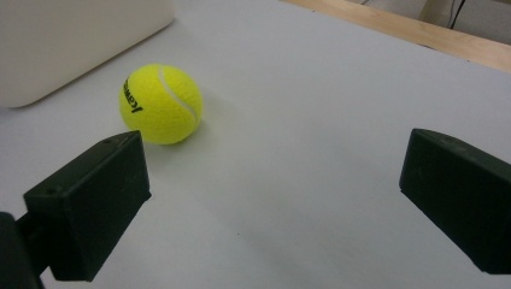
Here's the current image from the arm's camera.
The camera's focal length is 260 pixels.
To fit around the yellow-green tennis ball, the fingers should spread 2.4 inches.
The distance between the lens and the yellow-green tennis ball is 7.5 inches.
